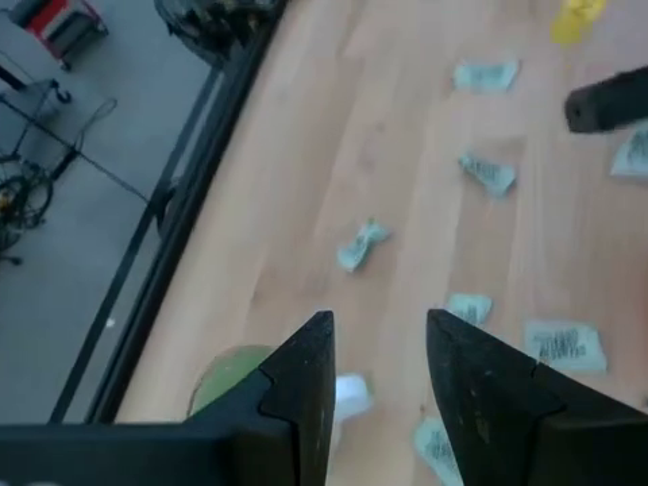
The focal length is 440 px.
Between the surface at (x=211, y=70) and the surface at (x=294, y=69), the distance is one hundred ninety-two centimetres.
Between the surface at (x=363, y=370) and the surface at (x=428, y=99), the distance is twenty-nine centimetres.
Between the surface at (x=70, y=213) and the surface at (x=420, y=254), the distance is two hundred twenty-seven centimetres.
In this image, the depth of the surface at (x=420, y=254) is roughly thirty-nine centimetres.
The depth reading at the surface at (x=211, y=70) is two hundred twenty-nine centimetres.
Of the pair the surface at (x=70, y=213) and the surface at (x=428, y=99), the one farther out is the surface at (x=70, y=213).
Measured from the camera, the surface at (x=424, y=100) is forty-seven centimetres away.
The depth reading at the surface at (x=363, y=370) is thirty-seven centimetres.
